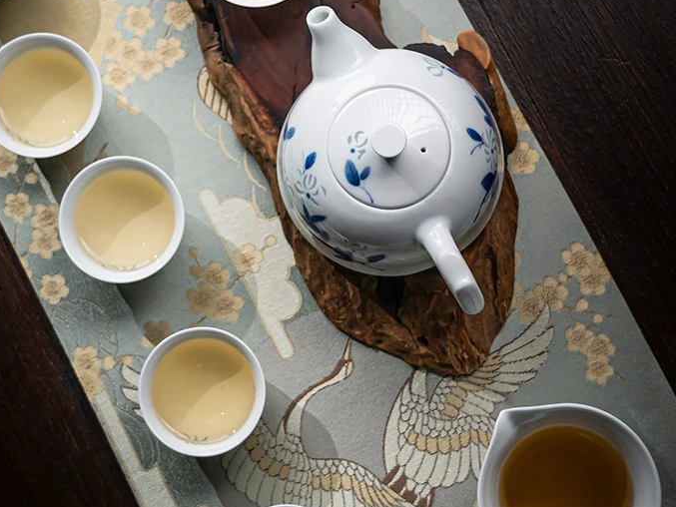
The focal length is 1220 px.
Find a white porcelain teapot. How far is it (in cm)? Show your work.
Position in the image: (387, 160)
Edge pixels: (310, 13), (471, 312)
Size in pixels = √((471 - 310)² + (312 - 13)²) = 340 px
True size ≈ 16.8 cm
Depth = focal length · true size / size in pixels = 1220 · 16.8 / 340 = 60.3 cm
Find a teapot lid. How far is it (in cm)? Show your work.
Position in the image: (388, 147)
Edge pixels: (327, 143), (450, 152)
Size in pixels = √((450 - 327)² + (152 - 143)²) = 123 px
True size ≈ 6.0 cm
Depth = focal length · true size / size in pixels = 1220 · 6.0 / 123 = 59.5 cm
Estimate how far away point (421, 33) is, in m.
0.730
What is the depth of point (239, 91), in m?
0.704
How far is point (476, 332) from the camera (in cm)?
70.7
